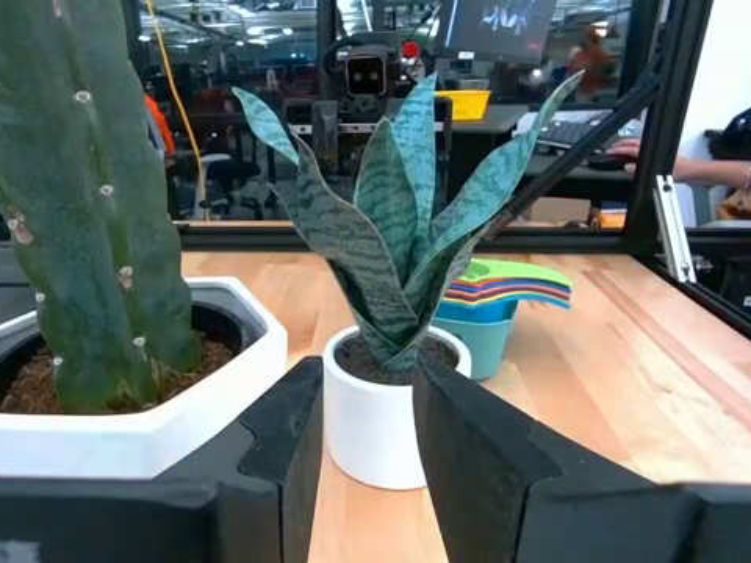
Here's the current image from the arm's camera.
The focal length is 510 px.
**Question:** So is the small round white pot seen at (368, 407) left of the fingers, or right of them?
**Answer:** My answer: right.

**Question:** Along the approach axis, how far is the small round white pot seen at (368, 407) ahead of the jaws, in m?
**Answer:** Approx. 0.163m.

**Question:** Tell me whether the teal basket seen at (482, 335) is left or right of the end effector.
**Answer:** Pretty sure it's right.

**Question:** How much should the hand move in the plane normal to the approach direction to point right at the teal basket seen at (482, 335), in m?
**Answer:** It's 0.124m to the right and 0.124m down in the gripper's frame.

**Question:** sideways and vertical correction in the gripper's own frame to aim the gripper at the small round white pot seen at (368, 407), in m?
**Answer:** You'd move 0.019m to the right and 0.115m down.

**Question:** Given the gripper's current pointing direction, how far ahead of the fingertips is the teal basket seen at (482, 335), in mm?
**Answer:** Approx. 282mm.

